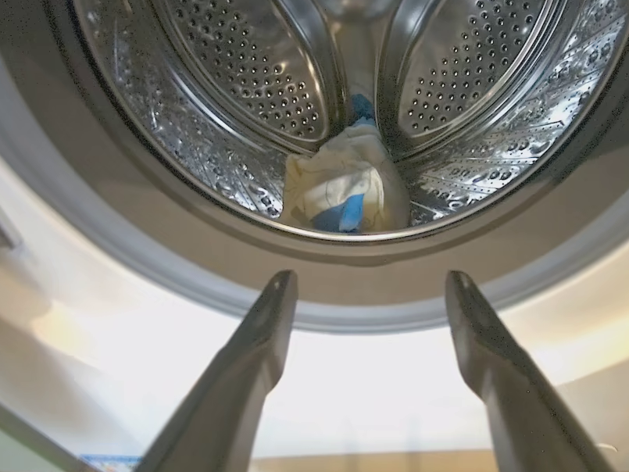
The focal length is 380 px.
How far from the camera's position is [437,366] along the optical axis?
11.00 inches

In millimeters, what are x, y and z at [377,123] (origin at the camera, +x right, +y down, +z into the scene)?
(87, -156, 521)

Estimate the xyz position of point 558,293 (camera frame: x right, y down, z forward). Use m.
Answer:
(0.152, 0.037, 0.222)

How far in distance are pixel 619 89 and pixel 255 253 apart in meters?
0.25

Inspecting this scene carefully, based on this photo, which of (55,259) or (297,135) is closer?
(55,259)

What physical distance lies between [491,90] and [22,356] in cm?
54.4

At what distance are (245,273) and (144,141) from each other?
109 millimetres

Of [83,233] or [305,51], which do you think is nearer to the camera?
[83,233]

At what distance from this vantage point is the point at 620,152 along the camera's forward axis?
0.18 meters

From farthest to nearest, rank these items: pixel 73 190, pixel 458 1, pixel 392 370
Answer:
1. pixel 458 1
2. pixel 392 370
3. pixel 73 190

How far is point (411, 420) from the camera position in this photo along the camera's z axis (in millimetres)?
304

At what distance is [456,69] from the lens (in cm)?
47.4

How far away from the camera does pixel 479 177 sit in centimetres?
42.5

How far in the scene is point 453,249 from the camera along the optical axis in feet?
0.84

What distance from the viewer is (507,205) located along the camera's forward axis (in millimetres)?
252

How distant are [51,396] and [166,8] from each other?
0.43 metres

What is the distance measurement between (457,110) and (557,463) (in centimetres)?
52.2

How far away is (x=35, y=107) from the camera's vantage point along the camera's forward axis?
177 millimetres

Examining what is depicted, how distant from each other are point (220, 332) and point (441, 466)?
0.890 feet

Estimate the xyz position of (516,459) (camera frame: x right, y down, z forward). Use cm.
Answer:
(3.3, 3.8, 6.0)

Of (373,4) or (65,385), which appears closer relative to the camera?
(65,385)

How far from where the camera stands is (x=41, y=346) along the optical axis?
0.861 ft

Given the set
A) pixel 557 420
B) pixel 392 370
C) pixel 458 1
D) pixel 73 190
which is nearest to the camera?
pixel 557 420
